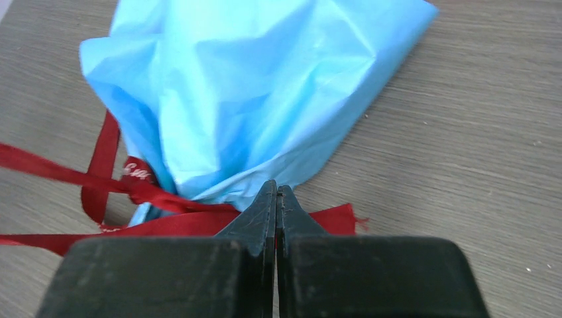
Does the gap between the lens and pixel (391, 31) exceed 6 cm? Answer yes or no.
Yes
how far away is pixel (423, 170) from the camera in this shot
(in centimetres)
21.3
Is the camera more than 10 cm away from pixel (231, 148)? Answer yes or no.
Yes
